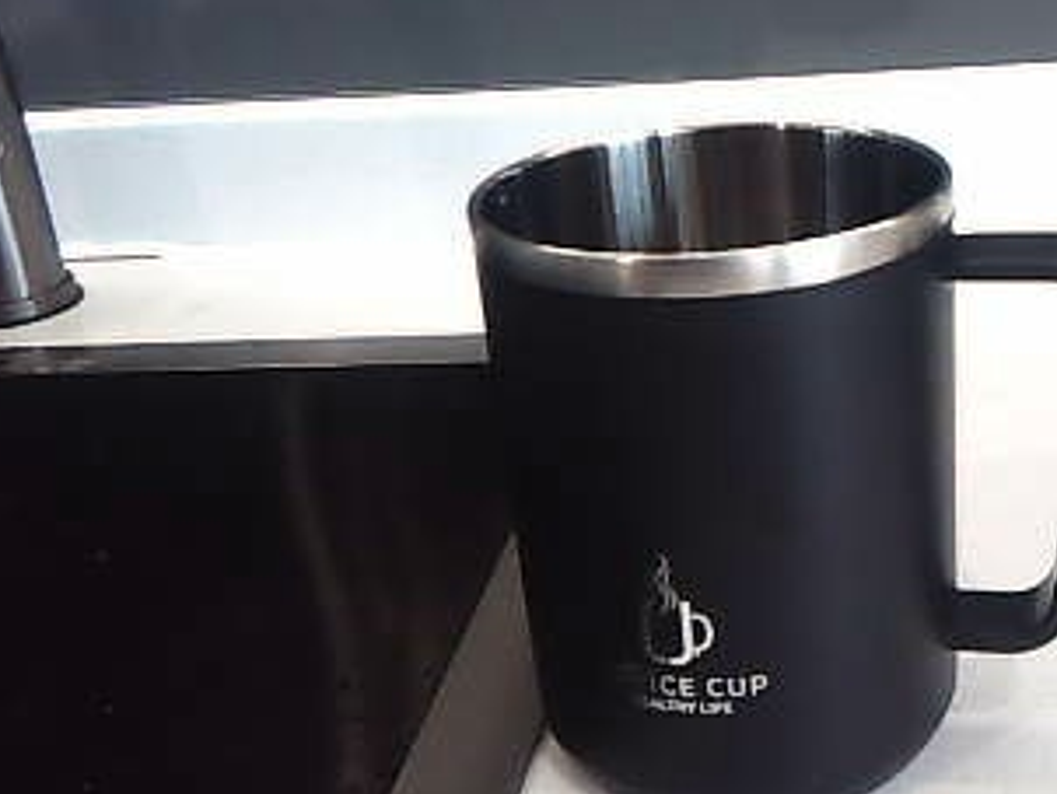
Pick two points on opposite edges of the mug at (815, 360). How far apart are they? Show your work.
Actual size ≈ 12.5 cm
Edge pixels: (780, 126), (879, 783)
Size in pixels = sqrt((879 - 780)^2 + (783 - 126)^2) = 664 px
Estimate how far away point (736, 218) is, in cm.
31.0
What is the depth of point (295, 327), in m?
0.541
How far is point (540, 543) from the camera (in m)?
0.279
